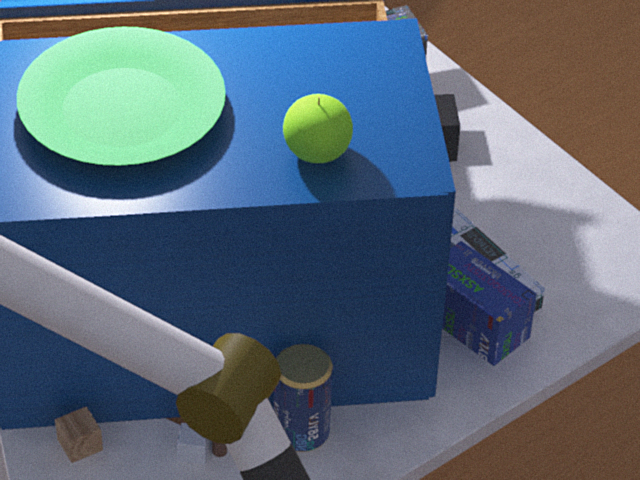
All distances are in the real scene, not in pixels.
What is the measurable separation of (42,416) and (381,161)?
1.673 feet

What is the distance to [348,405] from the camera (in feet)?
7.656

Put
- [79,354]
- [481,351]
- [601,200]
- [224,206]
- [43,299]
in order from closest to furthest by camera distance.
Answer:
[43,299] → [224,206] → [79,354] → [481,351] → [601,200]

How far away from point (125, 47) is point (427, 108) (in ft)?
1.153

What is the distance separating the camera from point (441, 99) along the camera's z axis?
2.620m

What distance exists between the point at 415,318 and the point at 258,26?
421 millimetres

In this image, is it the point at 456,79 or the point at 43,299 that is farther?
the point at 456,79

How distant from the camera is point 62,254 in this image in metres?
2.099

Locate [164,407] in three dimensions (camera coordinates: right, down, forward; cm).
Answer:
(-18.2, 19.6, 229.9)

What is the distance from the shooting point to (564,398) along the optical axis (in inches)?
129.49

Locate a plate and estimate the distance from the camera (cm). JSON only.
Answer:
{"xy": [120, 96], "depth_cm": 219.1}

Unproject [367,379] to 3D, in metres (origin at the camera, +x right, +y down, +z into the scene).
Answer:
(0.056, 0.163, 2.303)

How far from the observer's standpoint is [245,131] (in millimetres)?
2161

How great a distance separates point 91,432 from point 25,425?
9.6 centimetres

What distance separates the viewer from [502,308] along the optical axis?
7.669ft

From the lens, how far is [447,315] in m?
2.398

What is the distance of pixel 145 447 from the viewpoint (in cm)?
228.3

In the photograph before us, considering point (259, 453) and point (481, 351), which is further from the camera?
point (481, 351)

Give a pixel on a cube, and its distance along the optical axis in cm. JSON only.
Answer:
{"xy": [191, 446], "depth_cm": 224.5}
